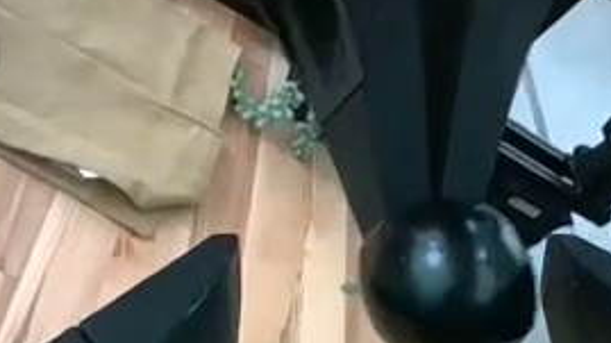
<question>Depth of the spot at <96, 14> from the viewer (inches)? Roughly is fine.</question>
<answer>Approx. 23 in</answer>
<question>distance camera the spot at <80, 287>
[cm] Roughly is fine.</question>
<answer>Approx. 44 cm</answer>
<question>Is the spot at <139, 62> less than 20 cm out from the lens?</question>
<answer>No</answer>
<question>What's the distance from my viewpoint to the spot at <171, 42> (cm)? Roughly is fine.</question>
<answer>Approx. 62 cm</answer>
